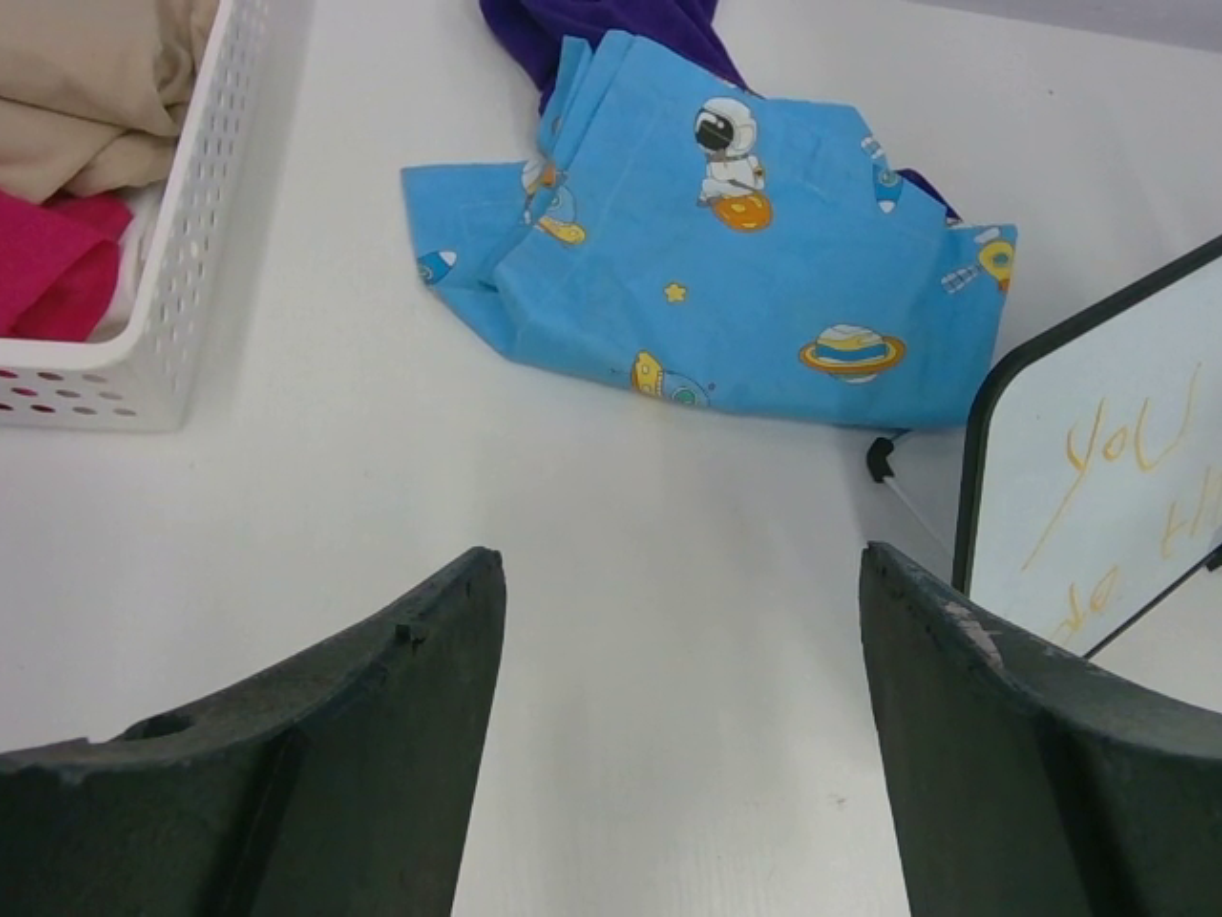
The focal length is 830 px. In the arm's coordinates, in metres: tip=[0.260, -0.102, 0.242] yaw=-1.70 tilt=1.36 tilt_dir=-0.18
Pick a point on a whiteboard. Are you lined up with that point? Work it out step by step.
Whiteboard: at (1146, 415)
Where the gripper would land if lowered straight down: (558, 745)
Error right in the image ≈ 0.203 m
Error up in the image ≈ 0.107 m
Image right, in the arm's axes = (cos(yaw), sin(yaw)) = (cos(-1.70), sin(-1.70)) = (-0.129, -0.992)
Image up, in the arm's axes = (-sin(yaw), cos(yaw)) = (0.992, -0.129)
Move = error right × image right + error up × image up = 0.203 × (-0.129, -0.992) + 0.107 × (0.992, -0.129) = (0.080, -0.215) m
New position = tip + move = (0.260, -0.102) + (0.080, -0.215) = (0.340, -0.317) m
Length of the move = √(0.080² + (-0.215)²) = 0.229 m
Lined up (within 0.02 m)? 0.229 ≥ 0.02, so no
